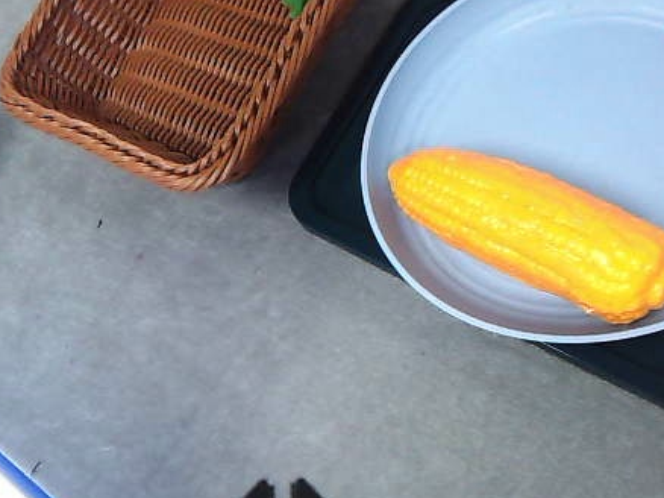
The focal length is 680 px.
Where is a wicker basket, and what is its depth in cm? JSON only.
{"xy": [170, 85], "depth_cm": 44.7}
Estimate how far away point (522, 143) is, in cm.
35.0
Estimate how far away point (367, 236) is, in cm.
36.7
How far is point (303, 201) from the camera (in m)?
0.39
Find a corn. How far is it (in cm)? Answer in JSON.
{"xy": [551, 234], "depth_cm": 28.6}
